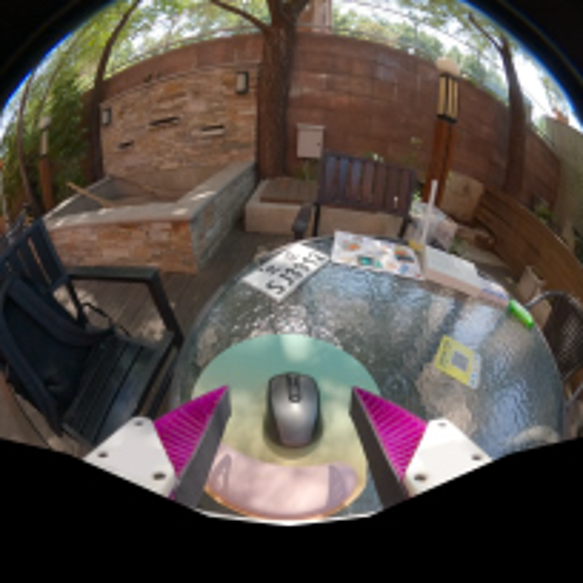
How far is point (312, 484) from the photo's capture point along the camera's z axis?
0.584 feet

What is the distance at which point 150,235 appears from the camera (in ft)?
4.912

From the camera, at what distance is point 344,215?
207.8cm

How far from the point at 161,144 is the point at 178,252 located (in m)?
2.280

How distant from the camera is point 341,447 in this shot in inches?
8.86

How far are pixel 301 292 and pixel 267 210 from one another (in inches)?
71.85

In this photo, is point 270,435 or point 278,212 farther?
point 278,212

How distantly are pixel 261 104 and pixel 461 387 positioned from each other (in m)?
3.101

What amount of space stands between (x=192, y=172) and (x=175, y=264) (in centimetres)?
196.0

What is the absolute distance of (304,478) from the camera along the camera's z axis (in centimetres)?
18.3

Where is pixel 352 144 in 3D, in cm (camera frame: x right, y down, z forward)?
(79.8, -191.7, 277.2)

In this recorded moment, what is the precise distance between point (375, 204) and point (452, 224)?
0.884 metres

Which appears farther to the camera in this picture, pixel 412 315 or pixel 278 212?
pixel 278 212

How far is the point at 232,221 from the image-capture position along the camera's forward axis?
89.99 inches

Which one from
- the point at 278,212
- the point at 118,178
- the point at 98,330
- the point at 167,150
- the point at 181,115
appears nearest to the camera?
the point at 98,330

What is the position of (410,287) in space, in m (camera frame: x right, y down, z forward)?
(0.240, -0.010, 0.467)

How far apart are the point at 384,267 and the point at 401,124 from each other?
318.1 centimetres

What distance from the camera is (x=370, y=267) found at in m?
0.509

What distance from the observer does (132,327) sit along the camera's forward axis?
1.244 m

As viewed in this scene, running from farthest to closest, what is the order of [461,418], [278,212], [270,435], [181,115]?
1. [181,115]
2. [278,212]
3. [461,418]
4. [270,435]

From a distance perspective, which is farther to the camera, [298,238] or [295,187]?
[295,187]

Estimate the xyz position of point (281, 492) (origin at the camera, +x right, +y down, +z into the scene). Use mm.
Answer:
(-9, 181, 170)

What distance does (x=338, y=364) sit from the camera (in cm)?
31.6
